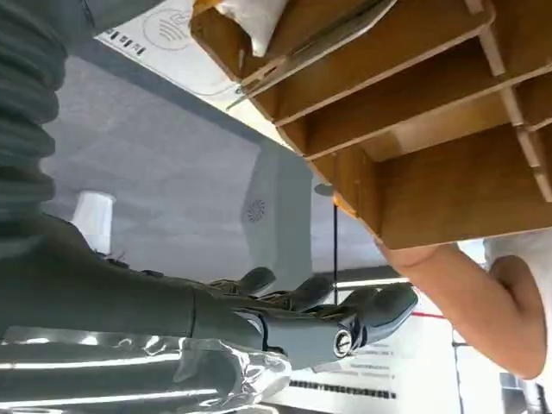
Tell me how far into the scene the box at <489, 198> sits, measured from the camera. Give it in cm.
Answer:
about 19.6 centimeters
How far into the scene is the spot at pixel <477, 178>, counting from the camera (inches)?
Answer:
about 8.0 inches
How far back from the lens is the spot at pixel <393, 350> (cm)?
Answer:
about 546.9 centimeters
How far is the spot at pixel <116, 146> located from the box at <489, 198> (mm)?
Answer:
about 2166 millimeters
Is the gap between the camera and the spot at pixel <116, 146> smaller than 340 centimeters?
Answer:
yes
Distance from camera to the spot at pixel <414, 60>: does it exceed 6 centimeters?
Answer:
yes
